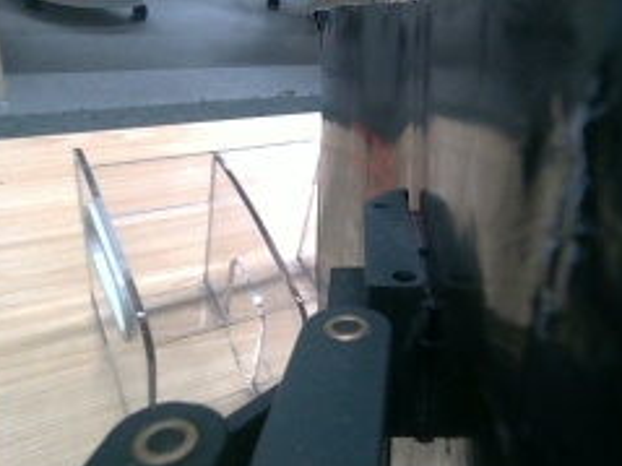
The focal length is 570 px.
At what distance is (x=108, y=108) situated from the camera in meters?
1.619

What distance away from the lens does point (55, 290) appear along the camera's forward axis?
16.48 inches

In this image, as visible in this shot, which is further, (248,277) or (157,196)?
(248,277)

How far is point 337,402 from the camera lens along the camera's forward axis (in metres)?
0.062

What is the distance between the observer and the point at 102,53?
182.4 centimetres

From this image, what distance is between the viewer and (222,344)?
409 millimetres

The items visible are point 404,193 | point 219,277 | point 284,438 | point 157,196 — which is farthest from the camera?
point 219,277

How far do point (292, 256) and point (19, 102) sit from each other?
4.535ft

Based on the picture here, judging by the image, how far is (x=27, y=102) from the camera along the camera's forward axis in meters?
1.576

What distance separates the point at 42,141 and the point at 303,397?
539mm

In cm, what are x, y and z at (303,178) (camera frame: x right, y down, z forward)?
(-0.5, -4.1, 41.8)

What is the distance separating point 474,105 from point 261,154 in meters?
0.323

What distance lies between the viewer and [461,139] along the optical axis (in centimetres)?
8.0

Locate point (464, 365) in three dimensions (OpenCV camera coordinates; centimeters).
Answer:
(2.2, 1.9, 8.1)

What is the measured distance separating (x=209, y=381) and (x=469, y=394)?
0.329 meters

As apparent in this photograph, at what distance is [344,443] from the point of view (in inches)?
2.23

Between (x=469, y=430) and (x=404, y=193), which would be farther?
(x=404, y=193)

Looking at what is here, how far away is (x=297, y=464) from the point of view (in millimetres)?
55

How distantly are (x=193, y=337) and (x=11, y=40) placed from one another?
1728 mm

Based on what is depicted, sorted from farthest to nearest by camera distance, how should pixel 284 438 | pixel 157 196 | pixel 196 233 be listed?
1. pixel 196 233
2. pixel 157 196
3. pixel 284 438

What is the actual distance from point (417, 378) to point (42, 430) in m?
0.324

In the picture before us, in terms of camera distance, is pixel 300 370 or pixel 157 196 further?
pixel 157 196

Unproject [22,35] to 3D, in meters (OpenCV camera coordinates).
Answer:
(-0.890, -0.615, 1.806)
